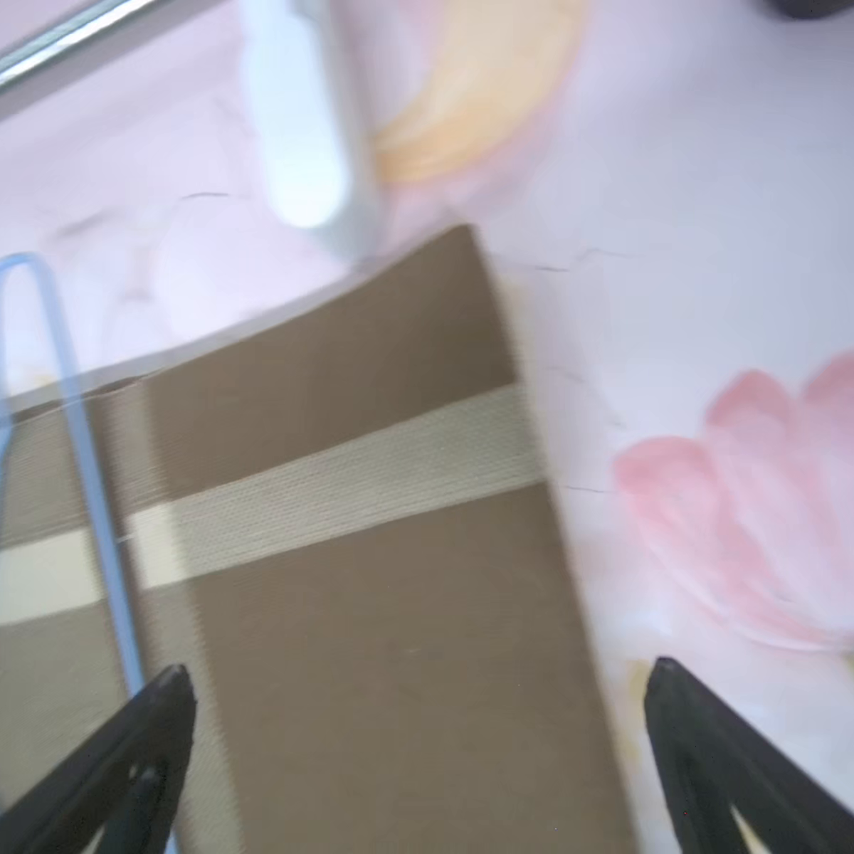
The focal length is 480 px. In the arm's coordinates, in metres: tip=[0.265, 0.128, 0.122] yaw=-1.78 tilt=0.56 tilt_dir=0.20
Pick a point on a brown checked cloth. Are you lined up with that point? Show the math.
Brown checked cloth: at (343, 549)
Spot straight below the gripper: (473, 575)
Error right in the image ≈ -0.052 m
Error up in the image ≈ 0.005 m
Image right, in the arm's axes = (cos(yaw), sin(yaw)) = (cos(-1.78), sin(-1.78)) = (-0.208, -0.978)
Image up, in the arm's axes = (-sin(yaw), cos(yaw)) = (0.978, -0.208)
Move = error right × image right + error up × image up = -0.052 × (-0.208, -0.978) + 0.005 × (0.978, -0.208) = (0.016, 0.050) m
Goal = tip + move = (0.265, 0.128) + (0.016, 0.050) = (0.281, 0.178) m
Length of the move = √(0.016² + 0.050²) = 0.052 m
Lined up (within 0.02 m)? 0.052 ≥ 0.02, so no
